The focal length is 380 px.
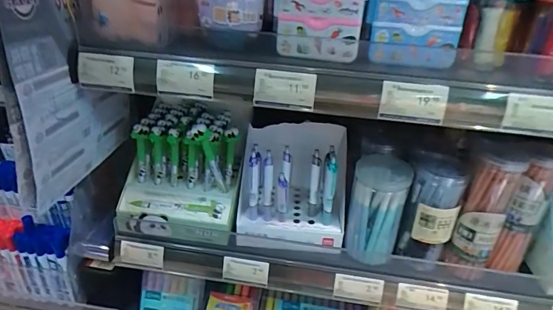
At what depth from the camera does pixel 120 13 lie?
428mm

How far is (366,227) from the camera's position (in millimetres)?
508

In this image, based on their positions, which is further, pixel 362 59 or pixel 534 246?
pixel 534 246

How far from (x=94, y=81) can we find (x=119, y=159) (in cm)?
37.6

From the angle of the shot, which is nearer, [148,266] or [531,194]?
[531,194]

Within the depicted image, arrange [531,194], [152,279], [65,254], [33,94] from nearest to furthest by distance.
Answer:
[33,94] < [531,194] < [65,254] < [152,279]

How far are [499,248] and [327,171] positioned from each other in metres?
0.26

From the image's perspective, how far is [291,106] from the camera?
0.40 metres

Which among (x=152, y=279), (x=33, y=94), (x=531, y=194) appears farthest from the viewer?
(x=152, y=279)

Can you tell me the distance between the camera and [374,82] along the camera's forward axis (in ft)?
1.30

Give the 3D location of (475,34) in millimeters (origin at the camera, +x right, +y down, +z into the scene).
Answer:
(221, -134, 418)

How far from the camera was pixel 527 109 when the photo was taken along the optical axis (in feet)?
1.24

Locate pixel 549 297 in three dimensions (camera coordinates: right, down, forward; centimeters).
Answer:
(35.6, 18.6, 49.0)

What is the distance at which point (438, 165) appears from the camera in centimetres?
48.4

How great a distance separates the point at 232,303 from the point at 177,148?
330 millimetres

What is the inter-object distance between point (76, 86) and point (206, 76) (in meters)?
0.16

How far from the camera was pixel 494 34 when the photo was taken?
399 millimetres

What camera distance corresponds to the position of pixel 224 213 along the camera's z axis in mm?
538

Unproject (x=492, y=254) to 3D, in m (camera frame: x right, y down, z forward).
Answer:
(0.292, 0.134, 0.508)

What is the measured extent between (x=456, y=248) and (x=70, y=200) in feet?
1.97

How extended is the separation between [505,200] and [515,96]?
15.4 cm

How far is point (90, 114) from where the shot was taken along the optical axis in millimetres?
479
